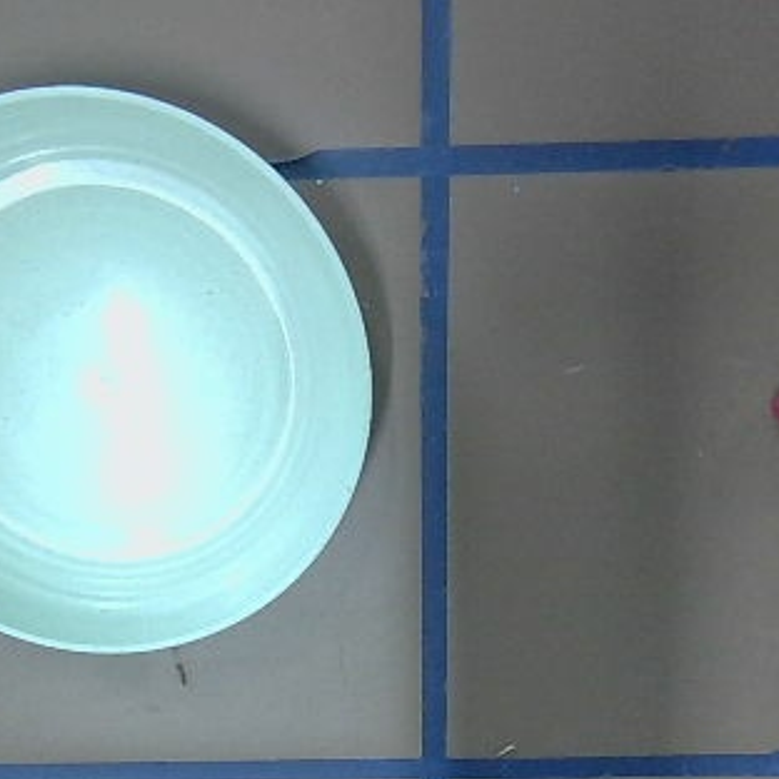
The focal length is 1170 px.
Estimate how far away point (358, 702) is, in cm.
47.1
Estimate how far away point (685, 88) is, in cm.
39.3
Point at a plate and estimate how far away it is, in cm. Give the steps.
Position in the image: (93, 380)
Edges: (89, 88), (89, 650)
Size in the image = 650 - 88 = 562 px
Actual size: about 19.5 cm
Depth = focal length * actual size / size in the image = 1170 * 19.5 / 562 = 40.6 cm
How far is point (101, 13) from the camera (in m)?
0.389
